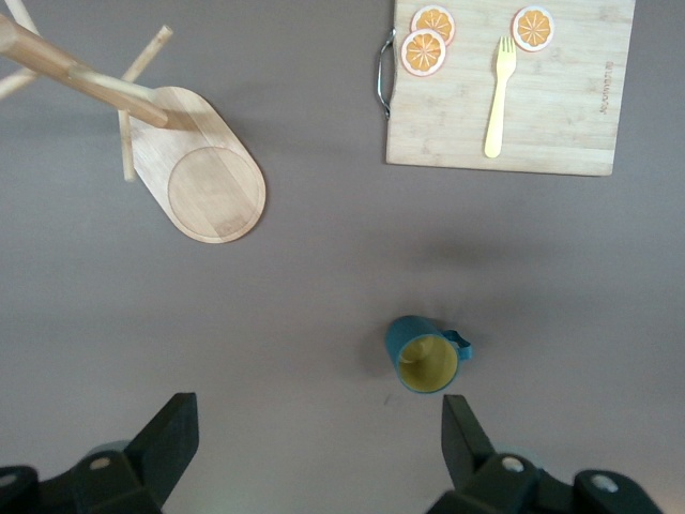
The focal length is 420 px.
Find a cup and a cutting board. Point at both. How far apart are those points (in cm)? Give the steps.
Cup: at (426, 356), depth ≈ 60.0 cm
Cutting board: at (564, 90), depth ≈ 57.2 cm
Offset across the image ≈ 41.9 cm
Depth offset = 60.0 − 57.2 = 2.8 cm
Total distance = √(offset across the image² + depth offset²) = √(41.9² + 2.8²) = 42.0 cm
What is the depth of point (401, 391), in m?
0.635
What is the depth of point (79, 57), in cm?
52.9
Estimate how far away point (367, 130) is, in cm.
57.2
